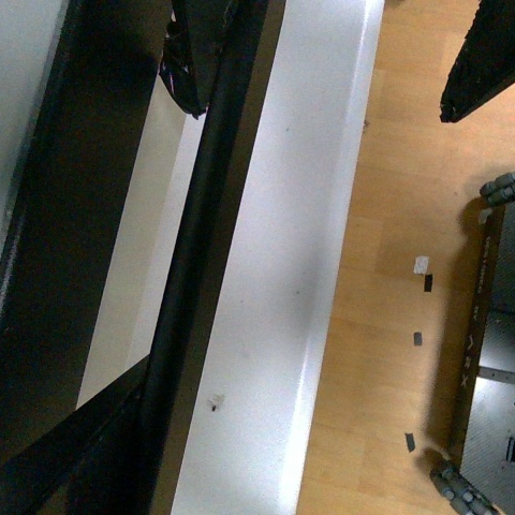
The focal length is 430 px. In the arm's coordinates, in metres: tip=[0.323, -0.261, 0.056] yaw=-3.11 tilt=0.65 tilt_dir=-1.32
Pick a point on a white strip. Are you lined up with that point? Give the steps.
White strip: at (268, 321)
Spot straight below the gripper: (358, 316)
Offset right in the image ≈ -0.046 m
Offset up in the image ≈ 0.003 m
Image right, in the arm's axes = (cos(yaw), sin(yaw)) = (cos(-3.11), sin(-3.11)) = (-1.000, -0.032)
Image up, in the arm's axes = (-sin(yaw), cos(yaw)) = (0.032, -1.000)
Move = offset right × image right + offset up × image up = -0.046 × (-1.000, -0.032) + 0.003 × (0.032, -1.000) = (0.046, -0.002) m
Target = tip + move = (0.323, -0.261) + (0.046, -0.002) = (0.369, -0.263) m
Length of the move = √(0.046² + (-0.002)²) = 0.046 m
Lined up (within 0.02 m)? 0.046 ≥ 0.02, so no
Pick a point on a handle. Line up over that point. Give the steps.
Handle: at (192, 269)
Spot straight below the gripper: (358, 316)
Offset right in the image ≈ -0.024 m
Offset up in the image ≈ 0.017 m
Image right, in the arm's axes = (cos(yaw), sin(yaw)) = (cos(-3.11), sin(-3.11)) = (-1.000, -0.032)
Image up, in the arm's axes = (-sin(yaw), cos(yaw)) = (0.032, -1.000)
Move = offset right × image right + offset up × image up = -0.024 × (-1.000, -0.032) + 0.017 × (0.032, -1.000) = (0.025, -0.016) m
Target = tip + move = (0.323, -0.261) + (0.025, -0.016) = (0.348, -0.277) m
Length of the move = √(0.025² + (-0.016)²) = 0.030 m
Lined up before the move (within 0.02 m)? 0.030 ≥ 0.02, so no
